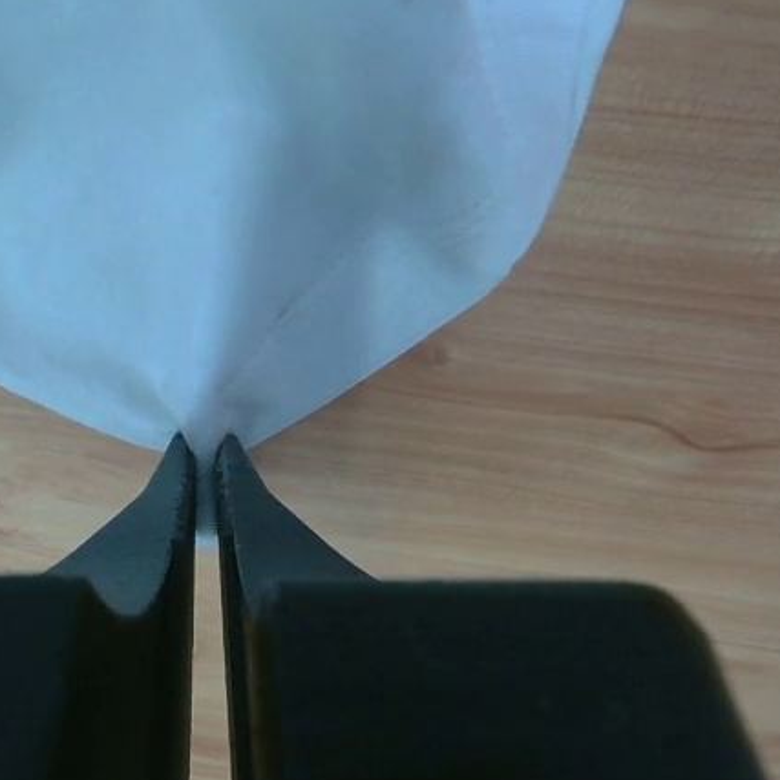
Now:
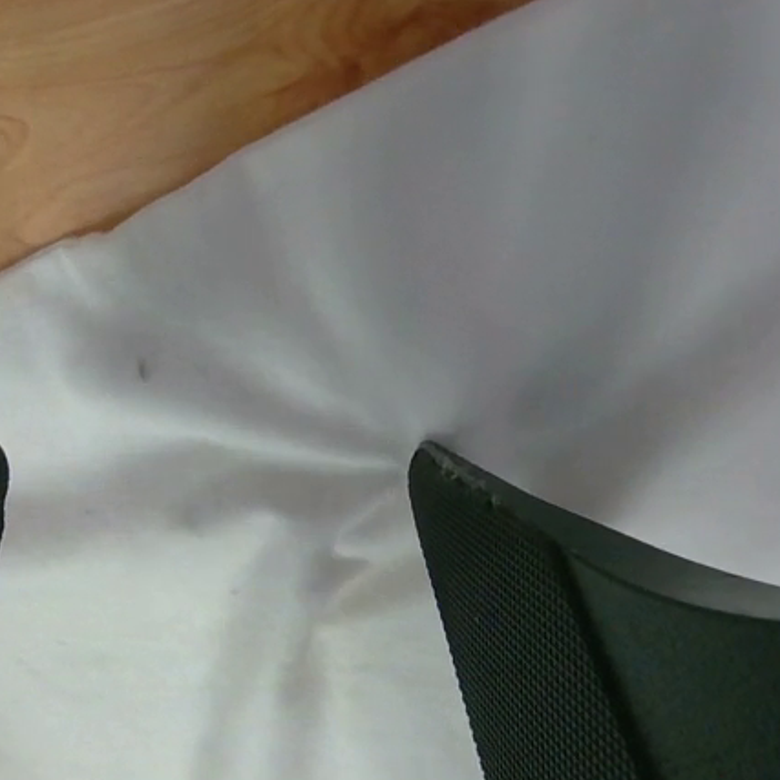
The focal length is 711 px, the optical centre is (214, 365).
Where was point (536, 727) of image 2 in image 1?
on the gripper
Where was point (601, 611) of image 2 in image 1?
on the gripper
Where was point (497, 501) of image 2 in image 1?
on the gripper
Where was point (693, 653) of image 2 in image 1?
on the gripper
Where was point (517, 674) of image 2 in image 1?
on the gripper
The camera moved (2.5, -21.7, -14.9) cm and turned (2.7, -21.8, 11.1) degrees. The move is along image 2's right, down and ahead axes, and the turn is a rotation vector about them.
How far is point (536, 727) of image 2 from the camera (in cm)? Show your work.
In image 1: it moves with the camera, so can't triangulate
Estimated depth: about 9.3 cm
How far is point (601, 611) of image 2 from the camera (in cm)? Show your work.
In image 1: it moves with the camera, so can't triangulate
Estimated depth: about 7.7 cm
